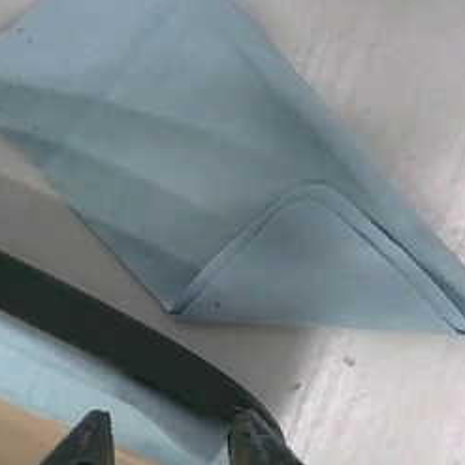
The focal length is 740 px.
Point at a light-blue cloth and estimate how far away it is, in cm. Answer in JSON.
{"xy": [144, 93], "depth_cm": 18.6}
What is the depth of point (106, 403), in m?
0.172
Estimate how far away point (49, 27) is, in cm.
18.5
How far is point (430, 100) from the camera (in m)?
0.170
